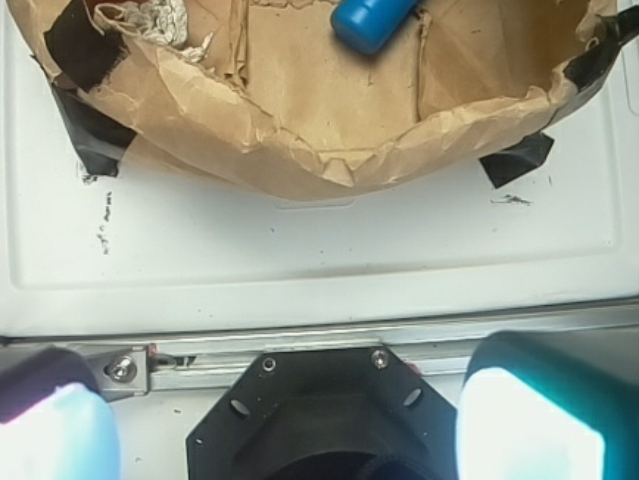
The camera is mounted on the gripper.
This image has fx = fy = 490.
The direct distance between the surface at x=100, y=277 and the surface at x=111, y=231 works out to 0.03m.
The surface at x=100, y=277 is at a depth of 0.27m.
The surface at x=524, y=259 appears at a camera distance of 0.29m.
